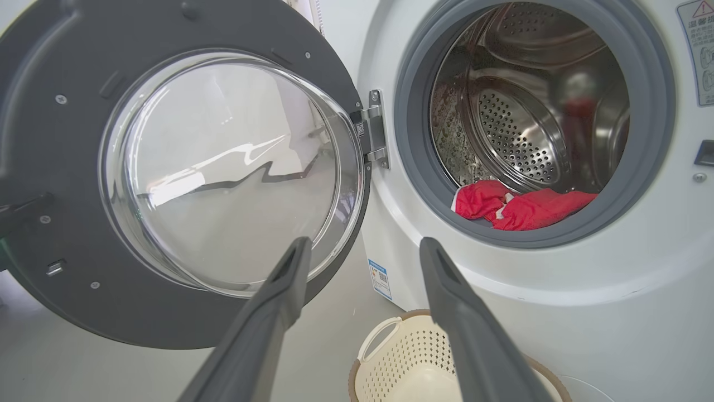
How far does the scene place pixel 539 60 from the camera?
57.3 cm

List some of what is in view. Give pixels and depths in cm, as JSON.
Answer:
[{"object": "grey gasket", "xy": [413, 140], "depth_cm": 48.2}, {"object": "door hinge", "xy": [375, 128], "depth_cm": 49.7}]

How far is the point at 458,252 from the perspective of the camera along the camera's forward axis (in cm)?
49.0

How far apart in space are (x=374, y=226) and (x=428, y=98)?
290 mm

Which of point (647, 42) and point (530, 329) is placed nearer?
point (647, 42)

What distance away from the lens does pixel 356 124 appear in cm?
47.7

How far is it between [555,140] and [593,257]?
414mm

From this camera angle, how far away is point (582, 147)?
1.909 ft

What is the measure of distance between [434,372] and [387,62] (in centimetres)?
60.6

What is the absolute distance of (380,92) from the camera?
0.467 metres

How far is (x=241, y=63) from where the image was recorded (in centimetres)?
34.9

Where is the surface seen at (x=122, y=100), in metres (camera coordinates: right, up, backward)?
(-0.233, 0.123, -0.265)

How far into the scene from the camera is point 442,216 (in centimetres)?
48.5

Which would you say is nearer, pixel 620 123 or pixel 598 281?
pixel 598 281

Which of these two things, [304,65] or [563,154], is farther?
[563,154]

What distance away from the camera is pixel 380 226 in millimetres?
613

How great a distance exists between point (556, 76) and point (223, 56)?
2.126ft

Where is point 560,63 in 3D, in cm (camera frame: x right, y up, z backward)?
(42.8, 33.2, -54.8)
